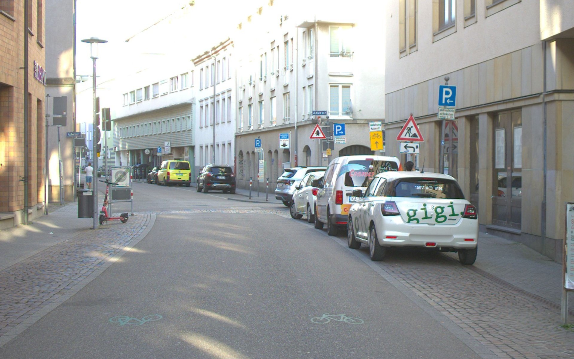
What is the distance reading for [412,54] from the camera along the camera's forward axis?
32.1 metres

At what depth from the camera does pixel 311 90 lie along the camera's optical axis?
160 feet

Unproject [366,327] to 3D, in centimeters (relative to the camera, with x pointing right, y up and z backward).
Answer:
(78, -144, -980)

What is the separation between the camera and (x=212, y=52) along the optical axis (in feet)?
254

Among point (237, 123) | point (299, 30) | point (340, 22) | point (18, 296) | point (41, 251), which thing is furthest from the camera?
point (237, 123)

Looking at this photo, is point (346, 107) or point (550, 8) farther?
point (346, 107)

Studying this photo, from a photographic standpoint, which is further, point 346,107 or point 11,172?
point 346,107

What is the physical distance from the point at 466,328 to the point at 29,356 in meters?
4.12

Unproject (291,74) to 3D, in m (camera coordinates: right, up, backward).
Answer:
(0.35, 5.19, -53.00)

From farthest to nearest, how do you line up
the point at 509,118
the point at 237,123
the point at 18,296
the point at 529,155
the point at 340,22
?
1. the point at 237,123
2. the point at 340,22
3. the point at 509,118
4. the point at 529,155
5. the point at 18,296

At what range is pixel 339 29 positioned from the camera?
151 feet

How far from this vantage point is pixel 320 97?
156 feet

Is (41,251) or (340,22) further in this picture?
(340,22)

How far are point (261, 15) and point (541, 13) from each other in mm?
42605

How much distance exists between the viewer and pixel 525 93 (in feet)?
69.6

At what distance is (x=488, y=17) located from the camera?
2380 centimetres

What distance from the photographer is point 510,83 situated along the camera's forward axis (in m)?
22.2

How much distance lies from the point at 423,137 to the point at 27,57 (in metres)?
11.0

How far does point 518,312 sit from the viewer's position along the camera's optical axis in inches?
448

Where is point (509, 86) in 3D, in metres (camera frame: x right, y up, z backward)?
(4.88, 1.92, -22.27)

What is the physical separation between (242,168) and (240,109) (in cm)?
472

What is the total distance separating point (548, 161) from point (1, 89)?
12400mm

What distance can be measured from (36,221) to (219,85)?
167 ft
